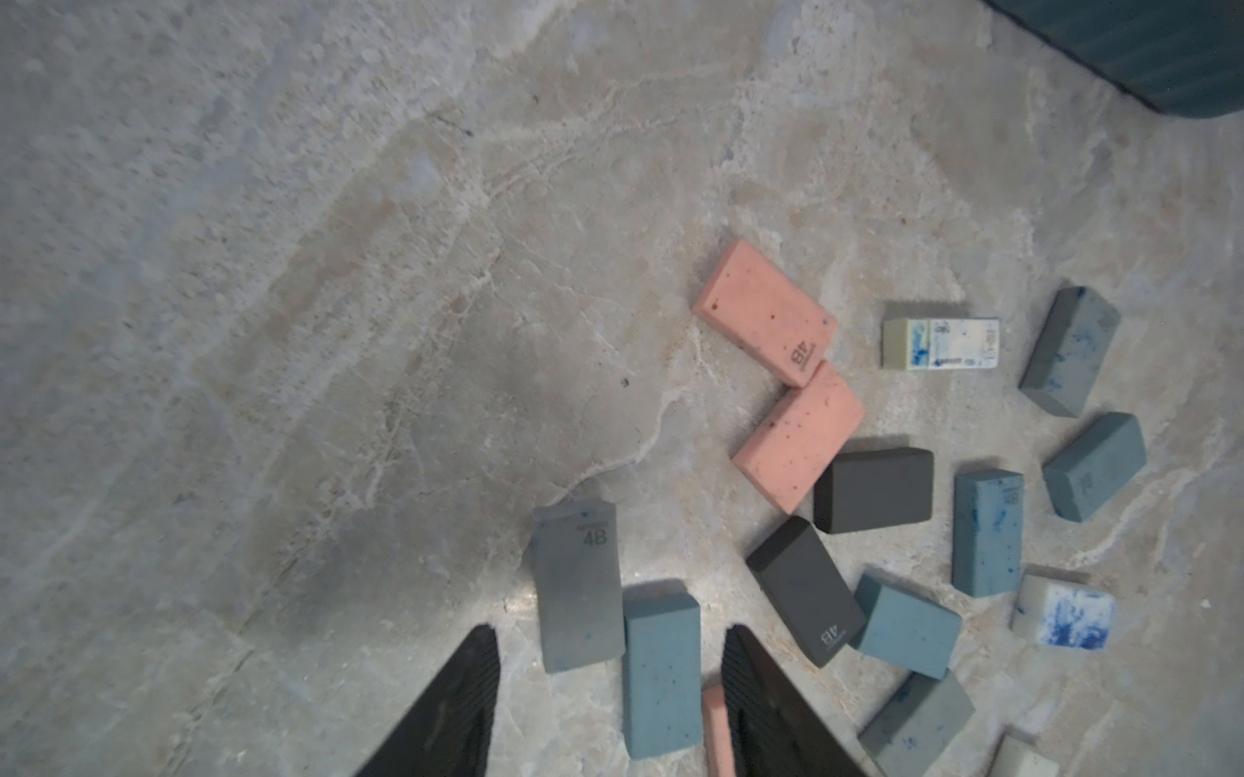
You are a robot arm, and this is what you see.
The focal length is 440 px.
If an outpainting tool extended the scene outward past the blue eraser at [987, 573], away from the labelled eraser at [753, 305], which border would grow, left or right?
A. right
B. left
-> A.
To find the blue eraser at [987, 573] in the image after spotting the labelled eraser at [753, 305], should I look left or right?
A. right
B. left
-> A.
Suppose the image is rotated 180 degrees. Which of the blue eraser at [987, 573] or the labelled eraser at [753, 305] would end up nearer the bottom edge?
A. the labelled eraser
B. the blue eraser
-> A.
